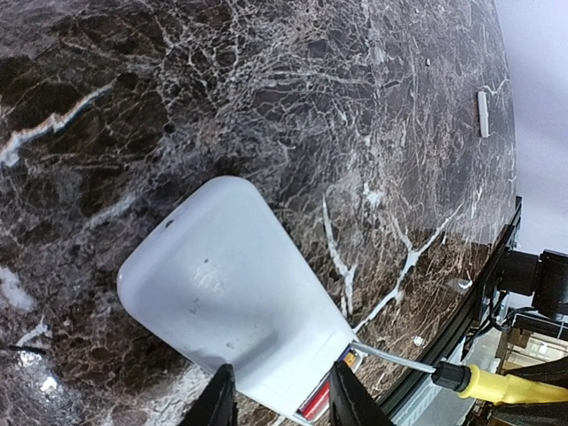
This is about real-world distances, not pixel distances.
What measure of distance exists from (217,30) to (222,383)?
115mm

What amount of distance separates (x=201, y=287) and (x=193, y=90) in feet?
0.205

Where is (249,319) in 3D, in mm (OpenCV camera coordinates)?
(-9, 35, 96)

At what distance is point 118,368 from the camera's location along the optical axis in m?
0.088

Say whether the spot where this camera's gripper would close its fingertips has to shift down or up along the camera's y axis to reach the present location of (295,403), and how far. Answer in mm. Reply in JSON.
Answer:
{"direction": "down", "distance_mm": 33}

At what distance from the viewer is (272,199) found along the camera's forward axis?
118 millimetres

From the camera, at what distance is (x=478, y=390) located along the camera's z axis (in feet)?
0.372

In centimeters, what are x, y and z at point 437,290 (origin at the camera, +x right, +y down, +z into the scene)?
(14.1, 6.7, 23.5)

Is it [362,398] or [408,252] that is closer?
[362,398]

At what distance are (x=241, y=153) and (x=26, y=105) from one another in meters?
0.074

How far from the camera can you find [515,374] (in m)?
0.117

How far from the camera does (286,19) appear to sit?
0.109 metres

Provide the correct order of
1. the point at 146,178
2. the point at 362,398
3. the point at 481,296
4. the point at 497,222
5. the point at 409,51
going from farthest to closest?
the point at 497,222, the point at 481,296, the point at 409,51, the point at 146,178, the point at 362,398

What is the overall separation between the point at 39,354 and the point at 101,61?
0.095 meters

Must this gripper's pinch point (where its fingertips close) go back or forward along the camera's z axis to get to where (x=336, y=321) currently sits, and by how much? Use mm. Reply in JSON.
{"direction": "forward", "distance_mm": 34}

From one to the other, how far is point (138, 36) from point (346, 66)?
96 millimetres

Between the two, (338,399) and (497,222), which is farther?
(497,222)

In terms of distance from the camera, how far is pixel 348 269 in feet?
0.498

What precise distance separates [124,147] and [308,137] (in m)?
0.073

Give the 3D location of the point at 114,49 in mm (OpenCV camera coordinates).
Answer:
(-49, -50, 75)

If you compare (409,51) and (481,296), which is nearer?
(409,51)

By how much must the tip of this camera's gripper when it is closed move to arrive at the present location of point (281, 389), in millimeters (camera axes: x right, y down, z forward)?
(0, 18, 20)

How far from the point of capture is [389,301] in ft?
0.599

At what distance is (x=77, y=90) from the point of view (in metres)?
0.071

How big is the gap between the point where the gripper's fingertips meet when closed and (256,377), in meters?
0.015

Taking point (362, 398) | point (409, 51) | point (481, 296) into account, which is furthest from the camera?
point (481, 296)

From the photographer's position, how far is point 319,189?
13.2cm
